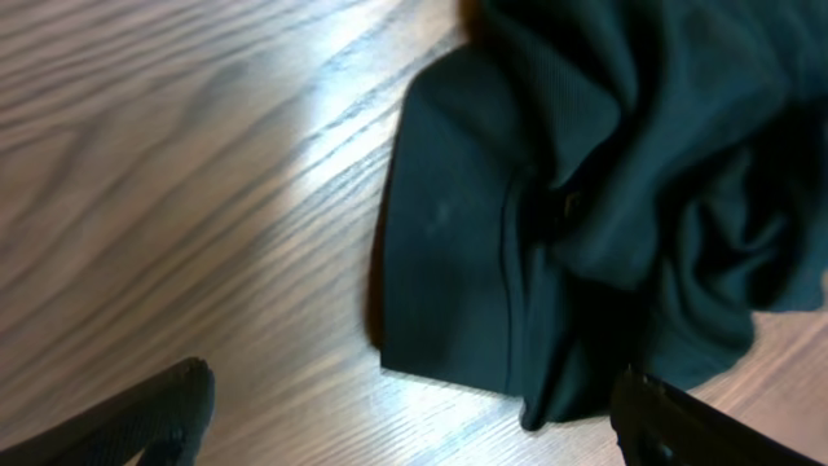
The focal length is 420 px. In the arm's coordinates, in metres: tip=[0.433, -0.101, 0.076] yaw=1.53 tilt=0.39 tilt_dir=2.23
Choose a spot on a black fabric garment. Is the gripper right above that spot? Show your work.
Black fabric garment: pixel (608, 218)
Where the gripper would land: (350, 273)
Offset right in the image ≈ 0.093 m
Offset up in the image ≈ 0.027 m
Image right, in the arm's axes = (cos(yaw), sin(yaw)) = (cos(1.53), sin(1.53)) = (0.041, 0.999)
Image up, in the arm's axes = (-sin(yaw), cos(yaw)) = (-0.999, 0.041)
Move = offset right × image right + offset up × image up = 0.093 × (0.041, 0.999) + 0.027 × (-0.999, 0.041) = (-0.023, 0.094) m
Goal = tip + move = (0.433, -0.101) + (-0.023, 0.094) = (0.410, -0.007) m
Distance to move = √((-0.023)² + 0.094²) = 0.097 m
Lined up (within 0.02 m)? 0.097 ≥ 0.02, so no
